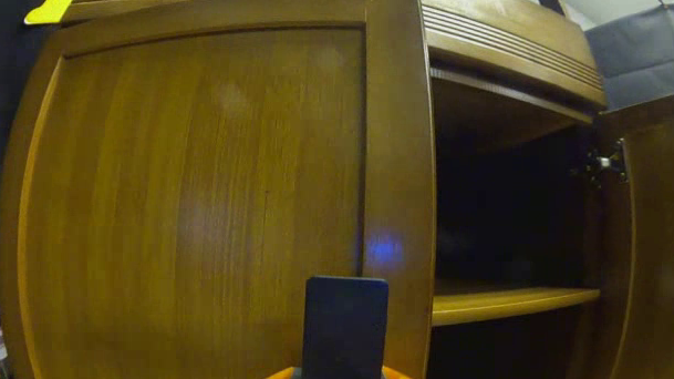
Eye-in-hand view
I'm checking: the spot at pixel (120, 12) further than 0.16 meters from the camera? yep
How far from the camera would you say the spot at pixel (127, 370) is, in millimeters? 151 millimeters
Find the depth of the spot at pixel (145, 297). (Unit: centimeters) 15.9 centimeters
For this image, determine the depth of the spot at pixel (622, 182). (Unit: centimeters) 28.7 centimeters
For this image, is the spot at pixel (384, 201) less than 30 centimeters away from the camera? yep
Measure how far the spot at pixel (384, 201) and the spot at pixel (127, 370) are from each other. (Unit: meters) 0.181 meters
